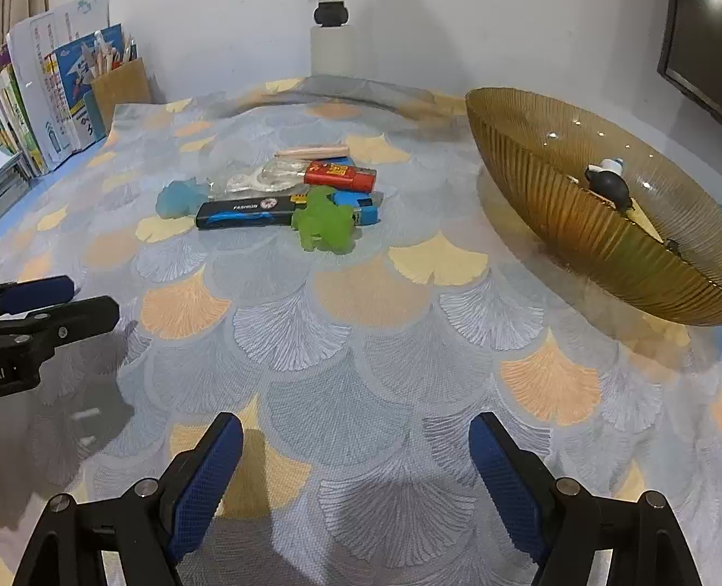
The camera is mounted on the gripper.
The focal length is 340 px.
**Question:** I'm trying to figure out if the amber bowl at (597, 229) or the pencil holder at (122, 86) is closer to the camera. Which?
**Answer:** the amber bowl

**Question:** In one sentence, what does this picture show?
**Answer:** A robot gripper is over a table with a patterned cloth, where a few small items lie in a group near a large bowl.

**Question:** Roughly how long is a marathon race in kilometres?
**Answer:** About 42 kilometres

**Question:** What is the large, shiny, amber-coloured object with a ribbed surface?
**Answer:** It is a bowl.

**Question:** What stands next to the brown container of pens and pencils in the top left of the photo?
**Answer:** Books and folders

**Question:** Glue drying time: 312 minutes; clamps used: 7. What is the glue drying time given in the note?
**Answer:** The glue drying time is 312 minutes.

